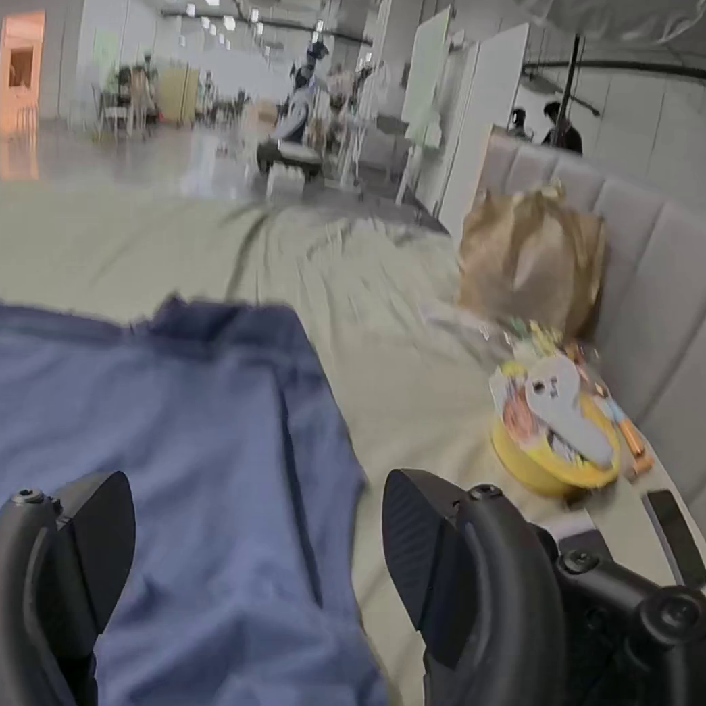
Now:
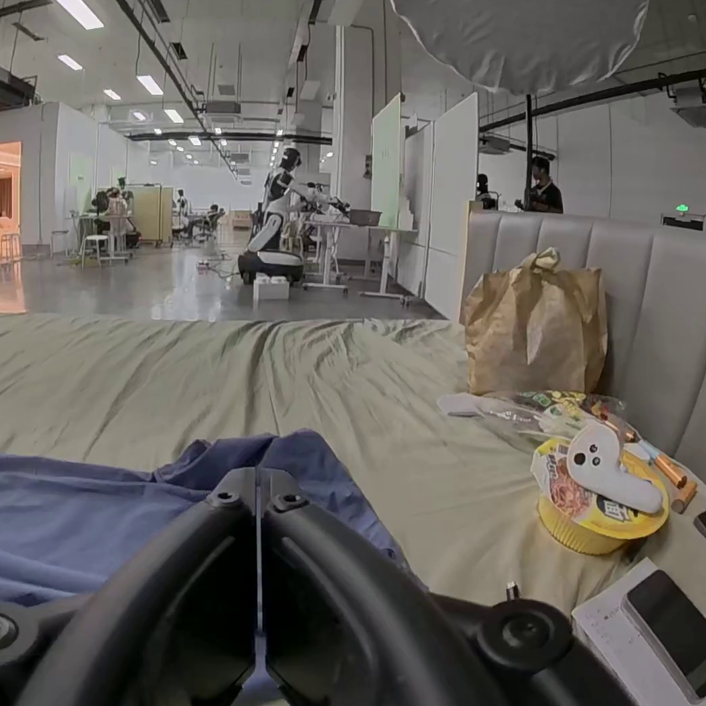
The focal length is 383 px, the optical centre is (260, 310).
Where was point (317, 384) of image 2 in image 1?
[305, 268]
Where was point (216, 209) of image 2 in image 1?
[243, 95]
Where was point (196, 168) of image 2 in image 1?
[227, 51]
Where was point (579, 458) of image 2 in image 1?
[538, 387]
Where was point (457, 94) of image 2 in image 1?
[509, 23]
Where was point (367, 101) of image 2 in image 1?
[415, 10]
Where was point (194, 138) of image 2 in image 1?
[229, 20]
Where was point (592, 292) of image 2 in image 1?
[591, 238]
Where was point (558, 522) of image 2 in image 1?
[505, 445]
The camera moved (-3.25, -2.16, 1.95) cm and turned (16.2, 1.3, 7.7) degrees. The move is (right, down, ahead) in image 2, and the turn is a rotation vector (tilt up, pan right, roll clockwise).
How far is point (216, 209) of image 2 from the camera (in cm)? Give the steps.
Match in image 1: (243, 95)
Lens distortion: too large to triangulate
Estimated depth ≈ 709.0 cm
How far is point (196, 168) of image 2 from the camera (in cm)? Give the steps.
Match in image 1: (227, 51)
Lens distortion: too large to triangulate
Estimated depth ≈ 719.3 cm
